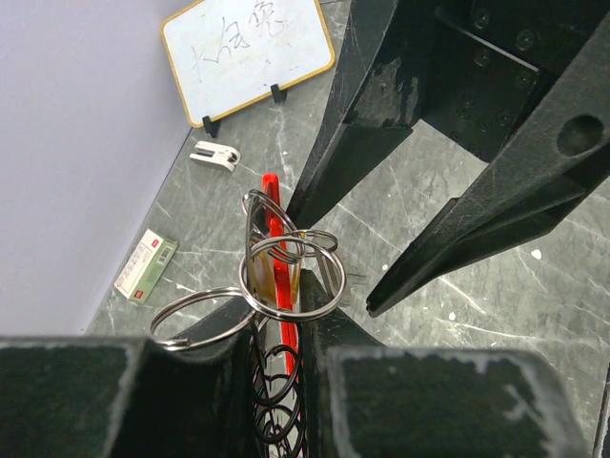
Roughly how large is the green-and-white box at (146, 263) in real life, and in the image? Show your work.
Real span ~ 11.1 cm
Edges: (127, 297), (162, 237)
Apparent span = sqrt((162 - 127)**2 + (297 - 237)**2) = 69 px
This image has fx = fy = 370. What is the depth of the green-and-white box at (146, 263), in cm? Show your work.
Distance = focal length * real span / apparent span = 370 * 11.1 / 69 = 59.5 cm
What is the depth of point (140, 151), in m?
0.709
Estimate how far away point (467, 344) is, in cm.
37.6
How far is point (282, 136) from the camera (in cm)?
62.5
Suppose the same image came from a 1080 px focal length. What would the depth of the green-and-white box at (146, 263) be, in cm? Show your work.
Distance = focal length * real span / apparent span = 1080 * 11.1 / 69 = 173.7 cm
